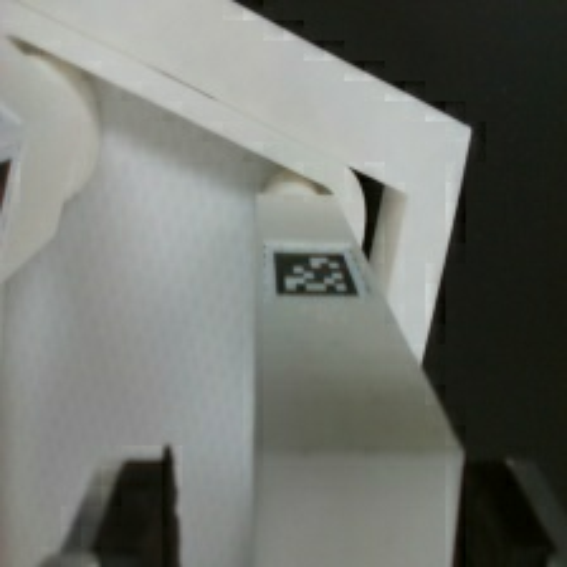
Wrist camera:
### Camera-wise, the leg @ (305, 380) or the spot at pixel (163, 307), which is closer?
leg @ (305, 380)

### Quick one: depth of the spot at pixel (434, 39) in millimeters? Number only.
176

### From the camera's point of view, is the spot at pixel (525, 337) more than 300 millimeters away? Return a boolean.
False

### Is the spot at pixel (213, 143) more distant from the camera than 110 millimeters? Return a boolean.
True

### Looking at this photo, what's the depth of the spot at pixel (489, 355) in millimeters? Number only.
203

